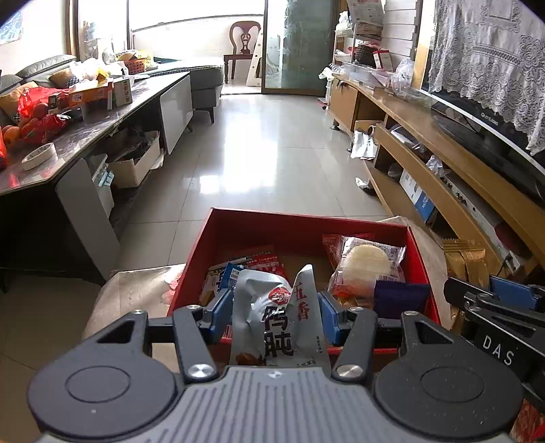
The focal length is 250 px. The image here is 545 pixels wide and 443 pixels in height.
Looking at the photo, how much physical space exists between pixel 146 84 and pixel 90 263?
0.857m

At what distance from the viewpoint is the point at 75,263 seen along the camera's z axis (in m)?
0.412

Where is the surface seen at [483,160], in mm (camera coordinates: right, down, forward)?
(493, -184, 440)

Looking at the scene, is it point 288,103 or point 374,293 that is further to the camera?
point 288,103

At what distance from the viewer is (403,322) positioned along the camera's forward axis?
84mm

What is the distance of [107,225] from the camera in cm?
46.4

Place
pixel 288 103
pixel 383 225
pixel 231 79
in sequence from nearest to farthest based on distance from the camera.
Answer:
pixel 383 225, pixel 288 103, pixel 231 79

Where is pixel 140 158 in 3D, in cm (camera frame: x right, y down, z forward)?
(-40.8, -23.9, 67.3)

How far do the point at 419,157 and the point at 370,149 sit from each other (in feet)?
1.093

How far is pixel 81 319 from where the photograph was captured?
16.18 inches

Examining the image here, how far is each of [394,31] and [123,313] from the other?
159.0cm

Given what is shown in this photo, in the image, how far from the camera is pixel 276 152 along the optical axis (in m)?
1.141

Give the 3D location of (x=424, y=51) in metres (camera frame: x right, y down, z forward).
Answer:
(0.526, -0.656, 0.610)

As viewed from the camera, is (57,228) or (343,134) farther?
(343,134)

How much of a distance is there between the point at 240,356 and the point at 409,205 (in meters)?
0.721

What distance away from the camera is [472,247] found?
0.144 meters

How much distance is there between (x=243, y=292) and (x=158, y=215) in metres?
0.738

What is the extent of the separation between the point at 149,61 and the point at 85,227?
1.499 m

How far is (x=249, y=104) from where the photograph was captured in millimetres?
1770

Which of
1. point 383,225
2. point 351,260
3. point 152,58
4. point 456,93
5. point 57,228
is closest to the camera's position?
point 351,260

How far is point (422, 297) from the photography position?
0.225 metres

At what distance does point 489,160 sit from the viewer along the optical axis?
1.401 ft

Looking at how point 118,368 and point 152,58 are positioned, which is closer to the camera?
point 118,368
